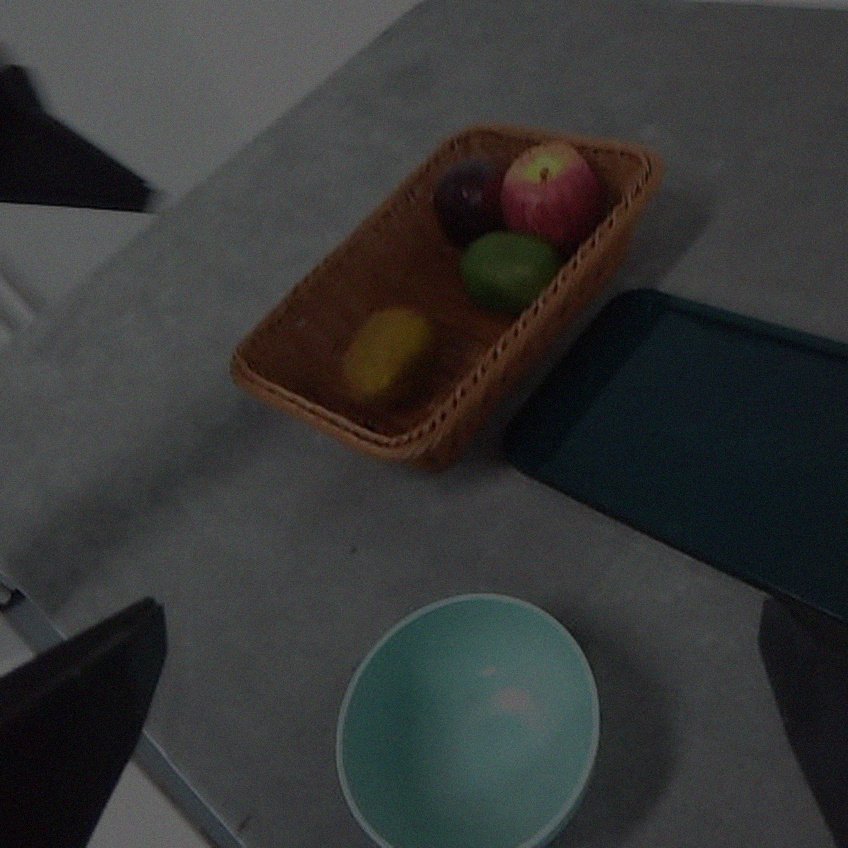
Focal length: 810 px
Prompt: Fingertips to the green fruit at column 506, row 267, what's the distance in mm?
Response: 431 mm.

